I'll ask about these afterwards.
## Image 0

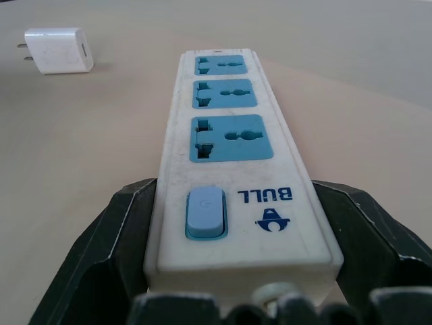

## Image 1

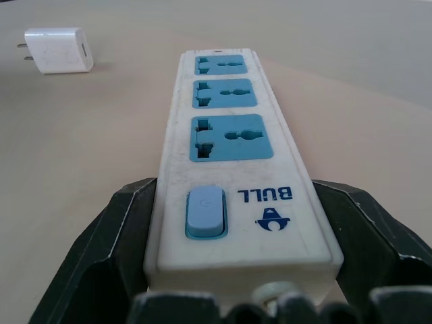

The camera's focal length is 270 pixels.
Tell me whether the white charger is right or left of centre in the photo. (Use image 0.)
Left

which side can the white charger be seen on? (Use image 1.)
Left

